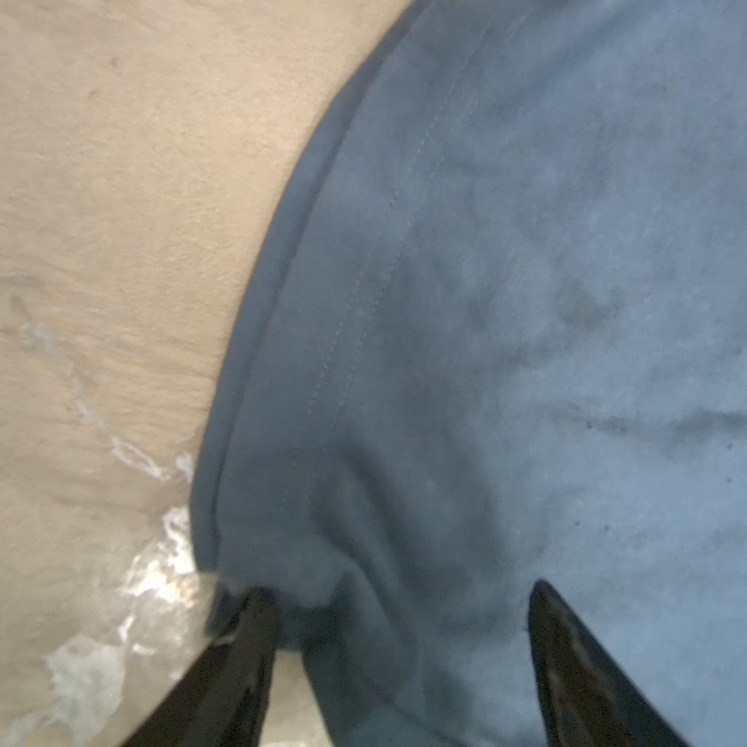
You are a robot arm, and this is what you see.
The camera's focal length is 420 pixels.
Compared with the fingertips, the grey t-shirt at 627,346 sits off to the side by 6.1 cm to the right.
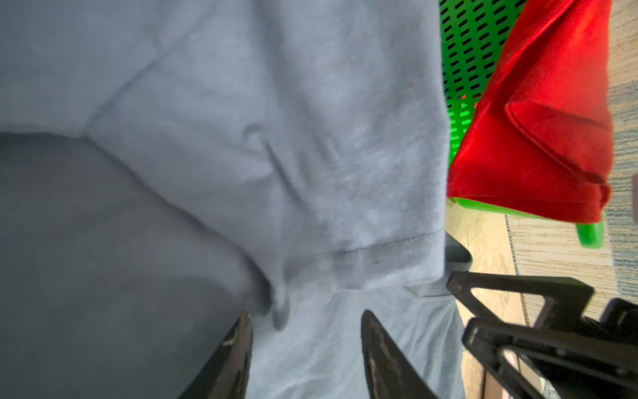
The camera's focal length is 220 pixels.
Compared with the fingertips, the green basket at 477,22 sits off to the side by 14.3 cm to the right.
